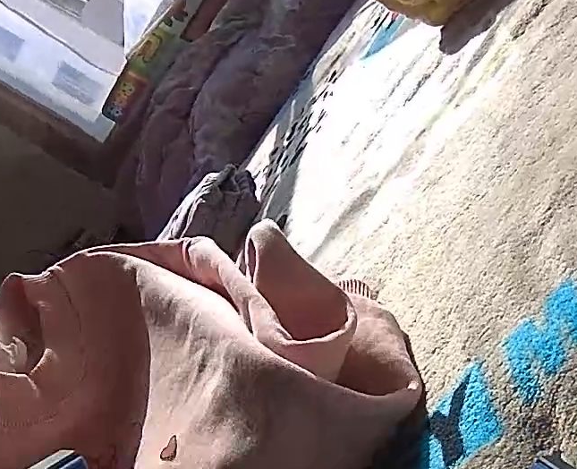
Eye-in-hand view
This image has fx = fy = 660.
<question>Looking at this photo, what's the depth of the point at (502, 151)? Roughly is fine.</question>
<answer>about 29 cm</answer>
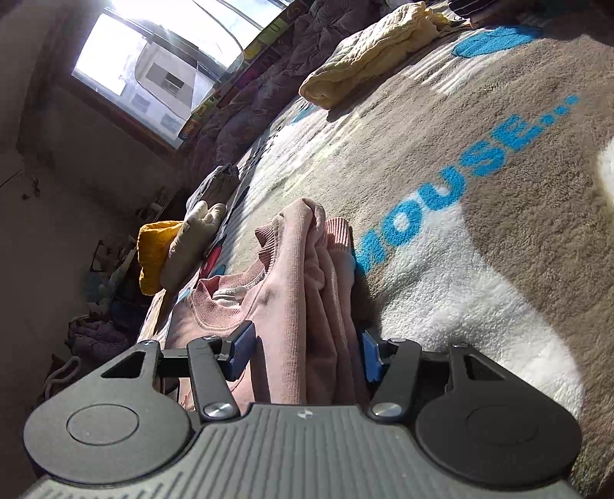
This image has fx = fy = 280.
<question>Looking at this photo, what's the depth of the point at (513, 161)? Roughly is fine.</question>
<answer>about 11 cm</answer>
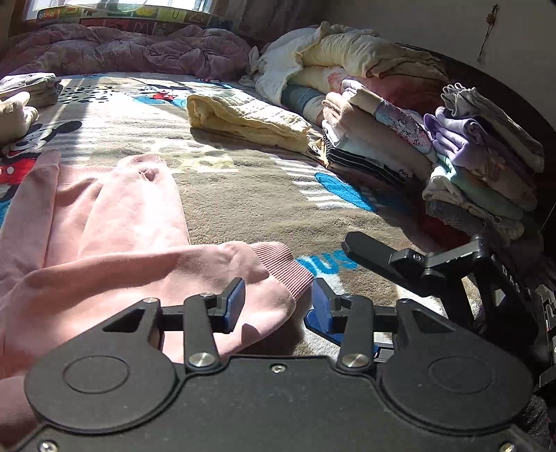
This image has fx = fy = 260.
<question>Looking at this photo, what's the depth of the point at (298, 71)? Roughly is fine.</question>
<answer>about 88 cm</answer>
